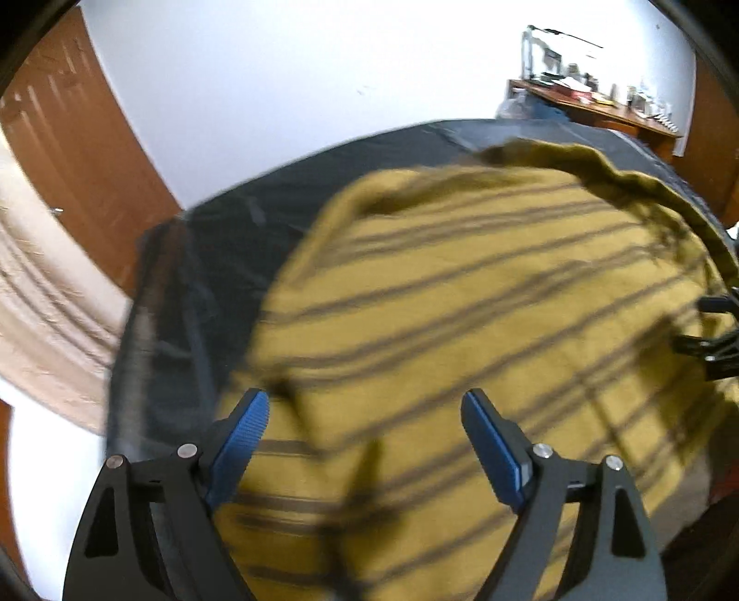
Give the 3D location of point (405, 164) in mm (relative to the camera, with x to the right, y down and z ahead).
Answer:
(46, -190, 331)

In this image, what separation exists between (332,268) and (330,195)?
0.14m

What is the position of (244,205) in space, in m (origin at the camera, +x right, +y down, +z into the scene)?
(-0.183, -0.152, 0.359)

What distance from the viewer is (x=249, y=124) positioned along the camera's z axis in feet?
3.49

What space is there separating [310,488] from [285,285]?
0.16m

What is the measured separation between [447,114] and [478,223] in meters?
1.49

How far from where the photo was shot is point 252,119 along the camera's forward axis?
41.27 inches

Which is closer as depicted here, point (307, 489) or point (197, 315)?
point (307, 489)

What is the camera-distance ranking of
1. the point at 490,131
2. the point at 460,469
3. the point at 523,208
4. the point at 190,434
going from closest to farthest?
the point at 460,469 < the point at 190,434 < the point at 523,208 < the point at 490,131

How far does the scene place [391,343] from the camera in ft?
0.64

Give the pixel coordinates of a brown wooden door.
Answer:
(69, 153)

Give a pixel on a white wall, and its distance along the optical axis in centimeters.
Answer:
(300, 93), 101.3 centimeters

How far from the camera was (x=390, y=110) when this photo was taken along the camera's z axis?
1.20 meters

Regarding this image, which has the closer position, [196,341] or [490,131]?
[196,341]

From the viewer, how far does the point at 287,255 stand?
0.28m

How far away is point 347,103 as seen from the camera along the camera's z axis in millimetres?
1117

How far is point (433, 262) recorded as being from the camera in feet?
0.74

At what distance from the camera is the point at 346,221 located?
0.853ft

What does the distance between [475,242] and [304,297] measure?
0.15m
